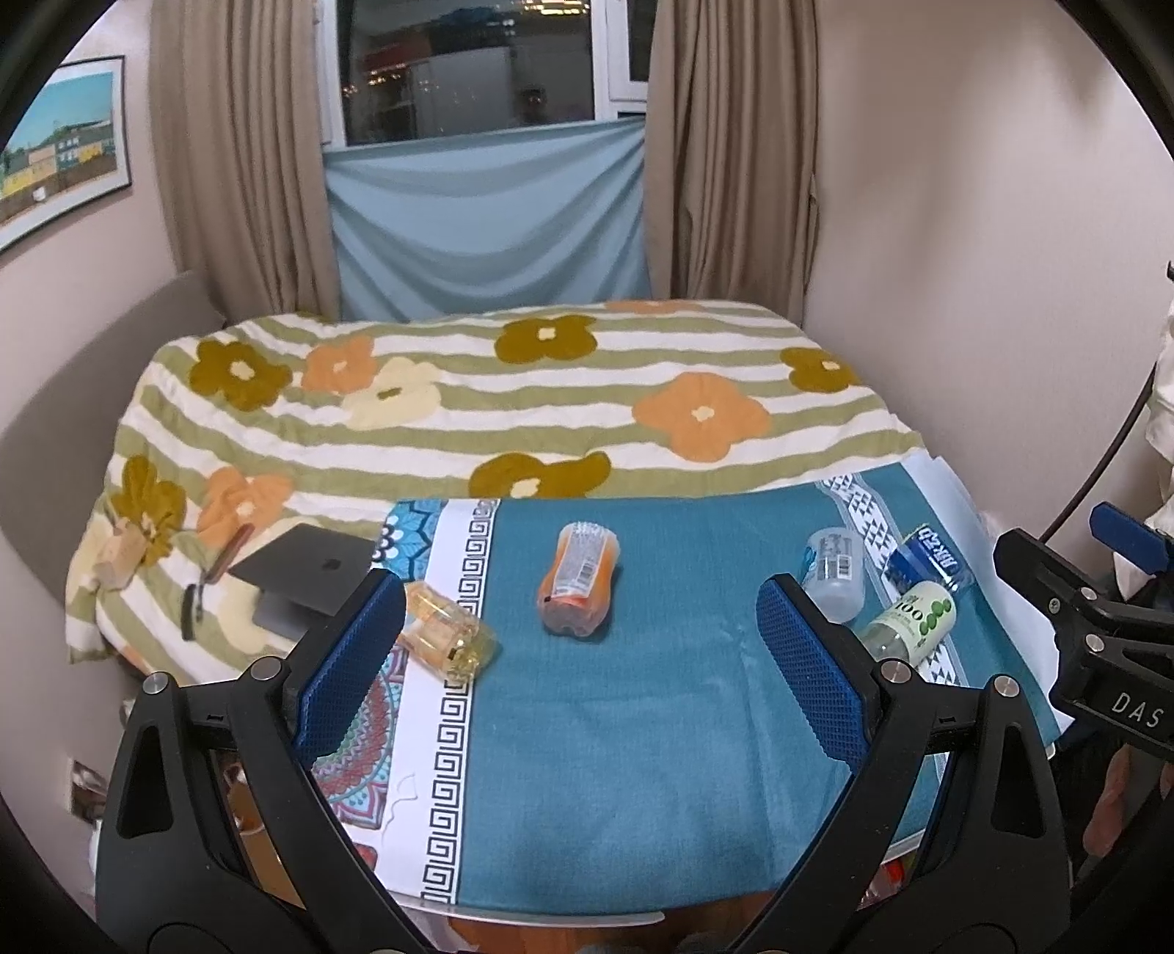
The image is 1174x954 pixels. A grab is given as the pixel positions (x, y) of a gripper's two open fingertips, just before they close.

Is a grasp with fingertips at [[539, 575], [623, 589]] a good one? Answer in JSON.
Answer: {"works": true}

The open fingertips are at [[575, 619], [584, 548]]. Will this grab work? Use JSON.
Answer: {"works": false, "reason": "too_narrow"}

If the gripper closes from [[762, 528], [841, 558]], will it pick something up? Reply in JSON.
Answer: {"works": false, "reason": "finger_hits_object"}

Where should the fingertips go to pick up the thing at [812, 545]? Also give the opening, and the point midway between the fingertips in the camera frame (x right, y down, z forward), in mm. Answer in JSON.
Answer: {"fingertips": [[794, 554], [868, 597]], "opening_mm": 86, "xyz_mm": [229, 115, 362]}

